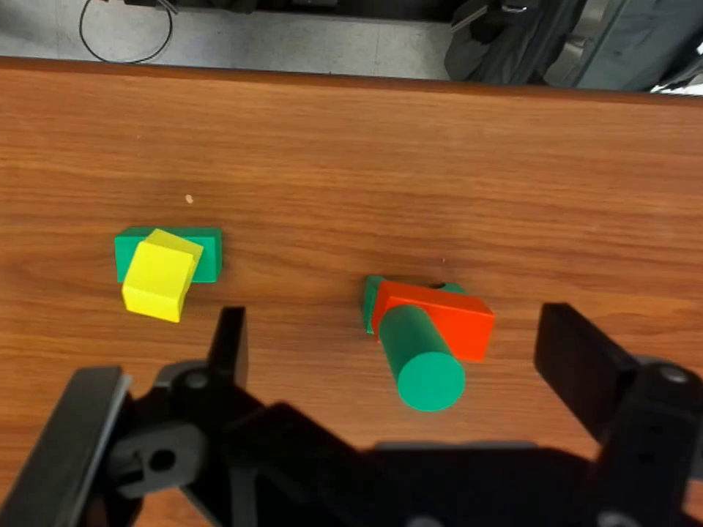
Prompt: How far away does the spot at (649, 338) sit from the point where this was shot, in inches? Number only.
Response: 15

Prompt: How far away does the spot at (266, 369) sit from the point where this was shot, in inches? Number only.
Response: 15

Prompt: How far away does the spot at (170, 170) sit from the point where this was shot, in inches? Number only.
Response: 13

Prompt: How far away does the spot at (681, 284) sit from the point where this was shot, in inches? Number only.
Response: 15

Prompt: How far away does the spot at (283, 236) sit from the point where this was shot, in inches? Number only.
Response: 14

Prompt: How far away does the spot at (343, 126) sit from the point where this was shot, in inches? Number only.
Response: 13

